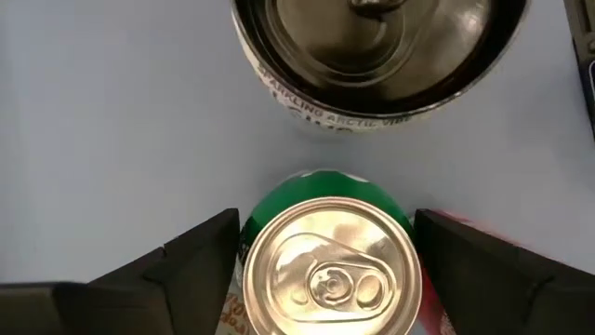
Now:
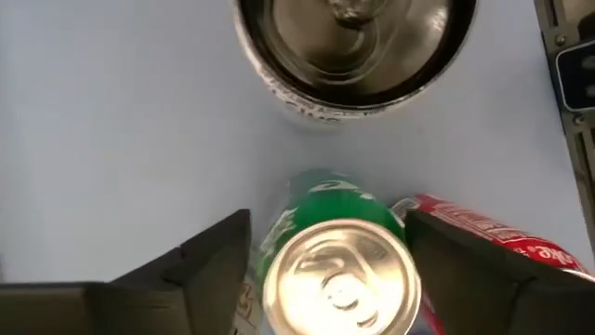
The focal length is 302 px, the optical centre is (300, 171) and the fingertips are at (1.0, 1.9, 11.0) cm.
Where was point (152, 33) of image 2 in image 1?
[150, 34]
